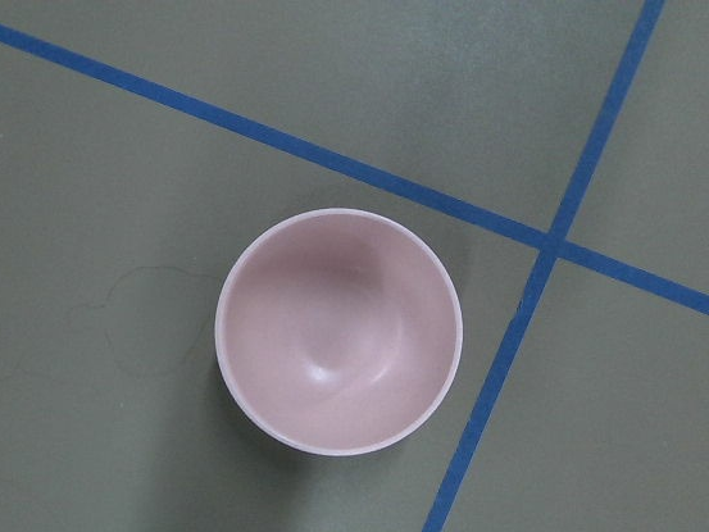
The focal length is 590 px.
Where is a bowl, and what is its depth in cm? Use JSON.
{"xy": [340, 330], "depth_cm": 34.4}
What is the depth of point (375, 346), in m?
0.340
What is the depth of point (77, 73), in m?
0.362
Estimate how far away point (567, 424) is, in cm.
34.0
